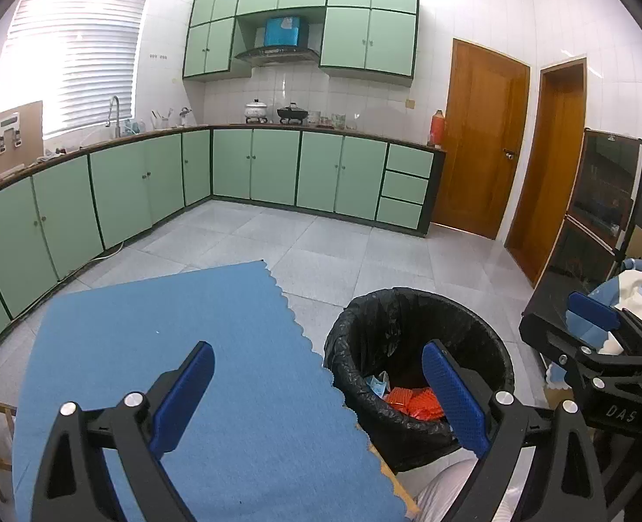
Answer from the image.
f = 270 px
**Question:** Point to the crinkled black bag, then give the depth in feet. Write 'skip' for anything that's not in the picture.
**Answer:** [405, 319], 1.8 ft

